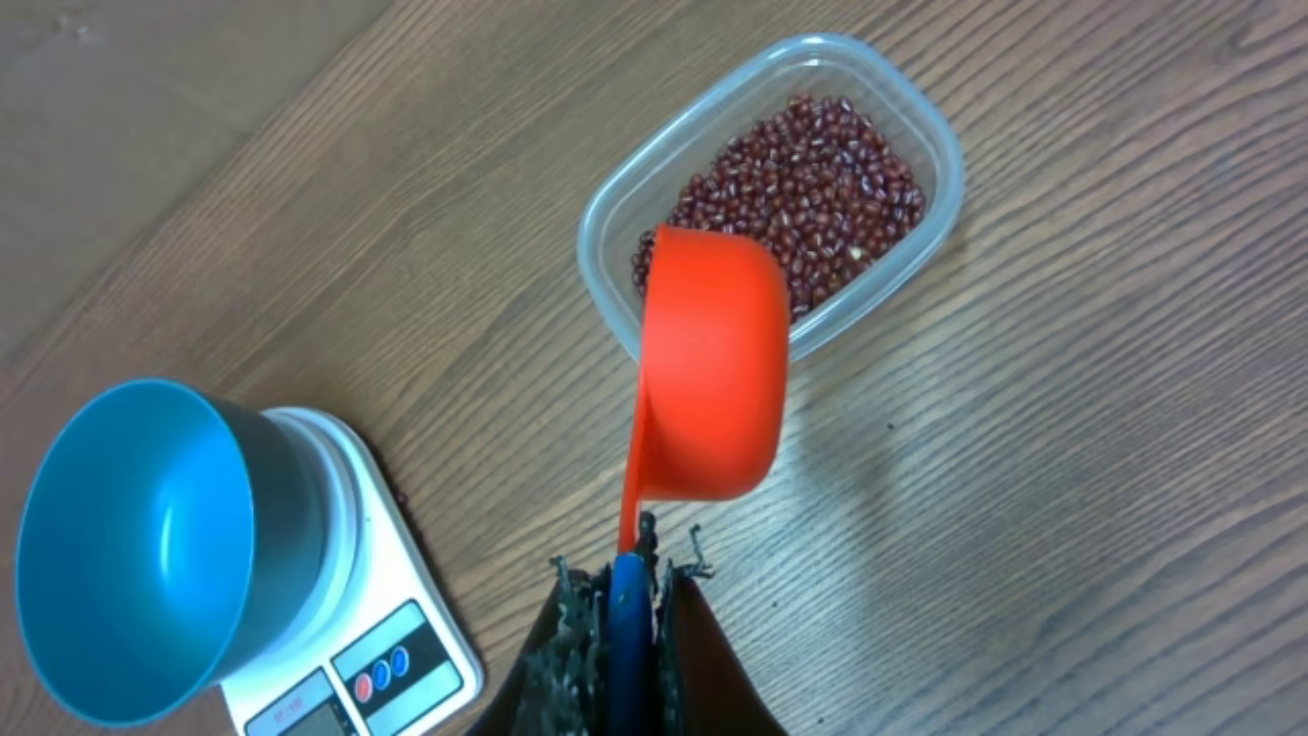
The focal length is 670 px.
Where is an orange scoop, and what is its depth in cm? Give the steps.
Pixel: (716, 336)
Edges: (697, 500), (728, 236)
Span in pixels = √((728 − 697)² + (500 − 236)²) = 266 px
Actual span ≈ 5.2 cm
Depth = focal length × actual span / span in pixels = 670 × 5.2 / 266 = 13.1 cm
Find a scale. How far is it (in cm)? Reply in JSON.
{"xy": [370, 671], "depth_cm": 36.5}
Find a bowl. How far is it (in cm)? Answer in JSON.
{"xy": [828, 64], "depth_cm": 28.9}
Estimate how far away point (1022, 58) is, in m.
0.327
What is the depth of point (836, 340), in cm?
33.3
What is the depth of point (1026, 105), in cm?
32.3
